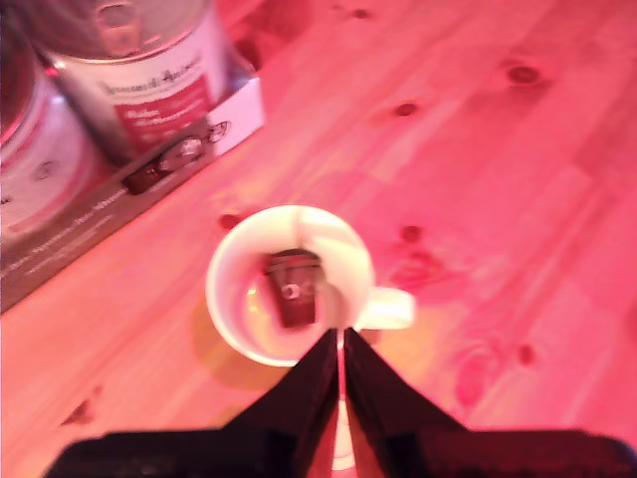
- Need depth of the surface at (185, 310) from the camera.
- 11.5 inches
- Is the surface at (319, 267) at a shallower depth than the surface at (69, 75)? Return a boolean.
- false
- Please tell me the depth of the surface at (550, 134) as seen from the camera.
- 14.2 inches
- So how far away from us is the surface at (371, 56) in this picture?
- 14.7 inches
